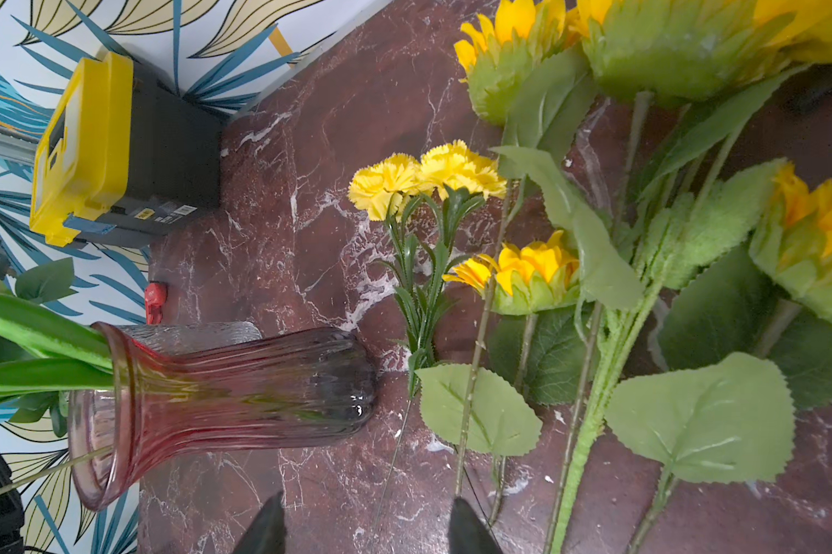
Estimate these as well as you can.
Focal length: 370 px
I wonder which is closer to the gripper fingertips, the green stem located at (665, 485) or the broad leaf located at (611, 284).
broad leaf
hmm, the tall yellow sunflower located at (505, 49)... left of my hand or right?
right
What forward distance along the gripper's axis separates the fingertips from the tall yellow sunflower located at (505, 49)? In metres, please. Just the number.
0.205
